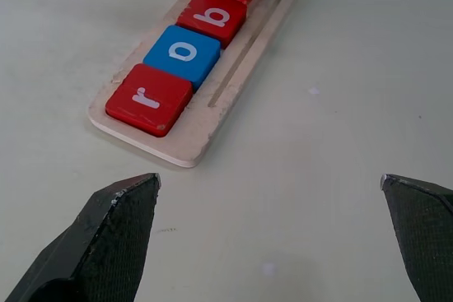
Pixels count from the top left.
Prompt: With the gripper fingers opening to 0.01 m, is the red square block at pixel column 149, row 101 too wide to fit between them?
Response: yes

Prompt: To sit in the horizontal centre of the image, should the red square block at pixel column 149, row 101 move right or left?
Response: right

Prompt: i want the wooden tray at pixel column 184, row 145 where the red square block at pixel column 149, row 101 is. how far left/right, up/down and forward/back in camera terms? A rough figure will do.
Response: left: 0.02 m, up: 0.02 m and forward: 0.00 m

